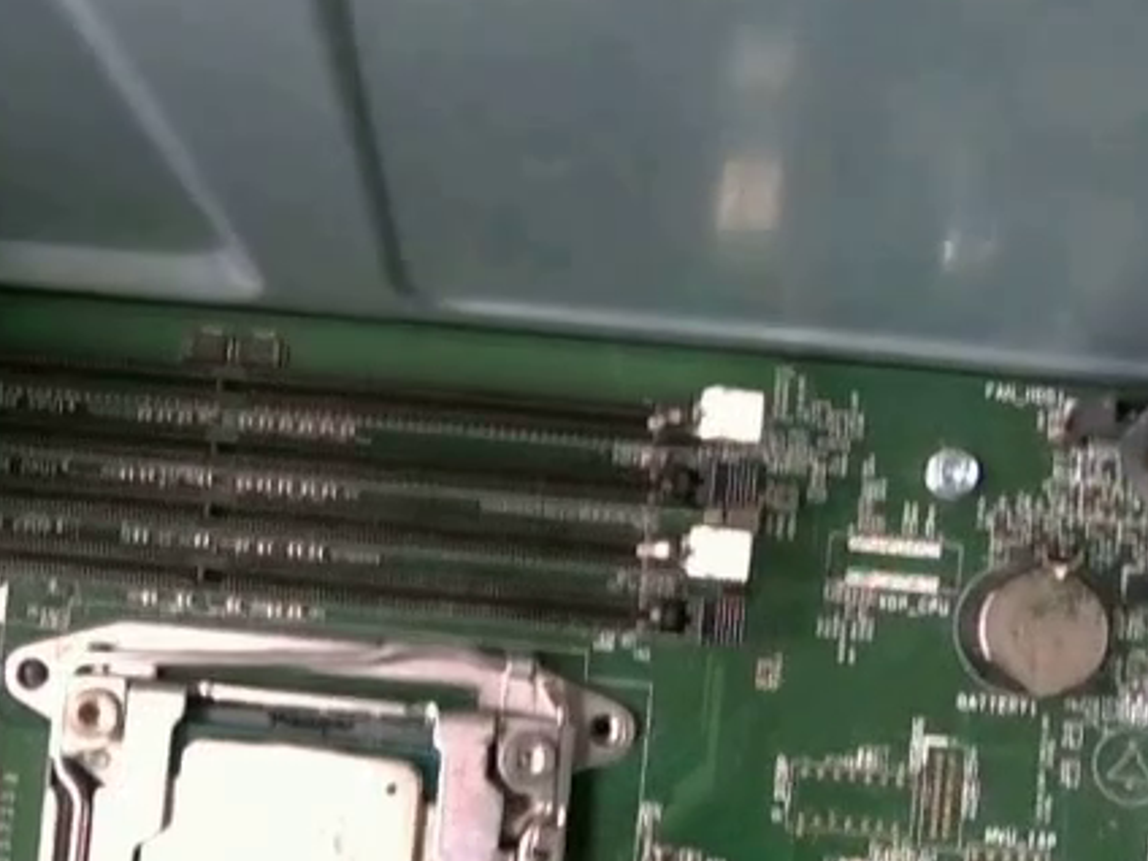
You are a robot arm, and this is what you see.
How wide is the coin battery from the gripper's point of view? ~0.9 inches
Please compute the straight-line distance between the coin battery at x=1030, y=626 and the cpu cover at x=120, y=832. ~5.8 inches
